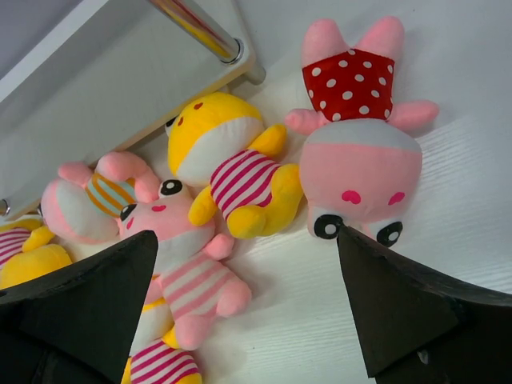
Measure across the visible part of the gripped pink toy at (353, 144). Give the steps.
Physical span ~ 20.2 cm
Endpoints: (332, 238), (384, 17)
Apparent span = sqrt((384 - 332)**2 + (238 - 17)**2) = 227 px
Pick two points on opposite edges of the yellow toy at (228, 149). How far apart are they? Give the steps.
Physical span ~ 15.9 cm
Endpoints: (210, 94), (257, 235)
Apparent span = sqrt((257 - 210)**2 + (235 - 94)**2) = 149 px
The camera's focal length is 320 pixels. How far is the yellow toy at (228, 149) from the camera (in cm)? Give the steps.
Depth = focal length * physical span / apparent span = 320 * 15.9 / 149 = 34.1 cm
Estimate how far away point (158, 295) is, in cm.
36.8
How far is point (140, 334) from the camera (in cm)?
36.8
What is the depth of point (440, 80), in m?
0.305
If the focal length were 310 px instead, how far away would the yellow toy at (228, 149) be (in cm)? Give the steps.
Depth = focal length * physical span / apparent span = 310 * 15.9 / 149 = 33.1 cm
